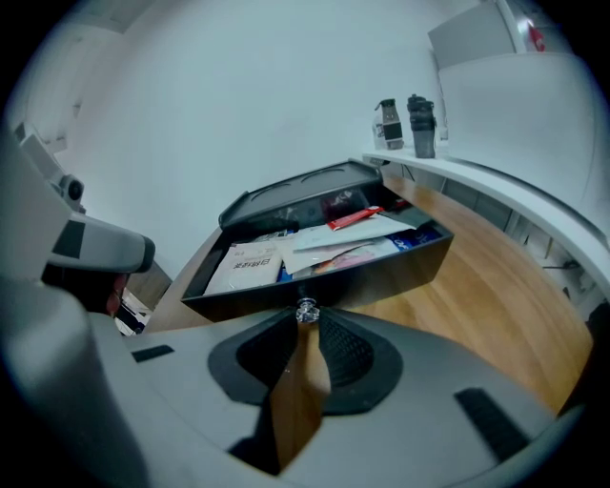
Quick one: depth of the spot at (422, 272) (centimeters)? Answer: 9.8 cm
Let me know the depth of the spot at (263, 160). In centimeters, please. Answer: 75.6 cm
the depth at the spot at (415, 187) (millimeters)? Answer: 264 mm
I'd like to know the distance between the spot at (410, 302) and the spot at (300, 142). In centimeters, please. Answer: 85.0 cm
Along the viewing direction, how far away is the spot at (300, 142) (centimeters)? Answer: 70.7 cm
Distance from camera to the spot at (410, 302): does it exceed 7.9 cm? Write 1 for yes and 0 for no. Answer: 1
